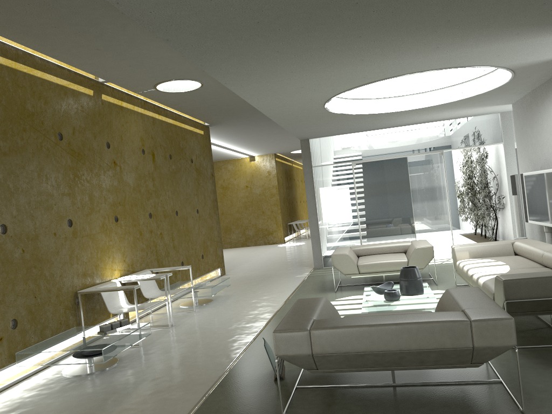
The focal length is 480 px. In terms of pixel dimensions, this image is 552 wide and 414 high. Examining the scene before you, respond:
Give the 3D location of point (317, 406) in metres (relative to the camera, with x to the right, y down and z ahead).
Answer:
(0.28, 1.35, 3.25)

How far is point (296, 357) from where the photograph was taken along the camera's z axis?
310cm

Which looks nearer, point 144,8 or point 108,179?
point 144,8

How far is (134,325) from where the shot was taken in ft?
16.5

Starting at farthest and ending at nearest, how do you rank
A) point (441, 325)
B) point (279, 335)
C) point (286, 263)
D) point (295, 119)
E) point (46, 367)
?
point (286, 263) → point (295, 119) → point (46, 367) → point (279, 335) → point (441, 325)

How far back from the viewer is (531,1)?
359cm

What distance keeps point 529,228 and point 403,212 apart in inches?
89.1

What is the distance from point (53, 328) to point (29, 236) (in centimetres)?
101

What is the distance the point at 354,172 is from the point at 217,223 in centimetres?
316

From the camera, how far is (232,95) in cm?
800

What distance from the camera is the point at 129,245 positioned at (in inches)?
264

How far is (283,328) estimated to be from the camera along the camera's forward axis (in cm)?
316

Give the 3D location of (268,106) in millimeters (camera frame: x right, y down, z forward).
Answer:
(-96, -1325, 6302)

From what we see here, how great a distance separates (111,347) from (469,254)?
4.55 metres

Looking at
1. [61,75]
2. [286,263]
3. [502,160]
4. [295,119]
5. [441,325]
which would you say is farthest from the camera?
[286,263]

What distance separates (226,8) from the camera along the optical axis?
123 inches

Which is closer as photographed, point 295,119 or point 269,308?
point 269,308

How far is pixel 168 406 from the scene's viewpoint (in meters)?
3.53

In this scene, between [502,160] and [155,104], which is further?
[502,160]

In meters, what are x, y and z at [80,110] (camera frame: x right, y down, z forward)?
(-2.42, -1.19, 5.92)

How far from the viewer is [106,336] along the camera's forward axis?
468 centimetres

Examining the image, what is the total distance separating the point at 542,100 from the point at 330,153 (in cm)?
404

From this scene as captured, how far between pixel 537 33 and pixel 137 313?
490cm
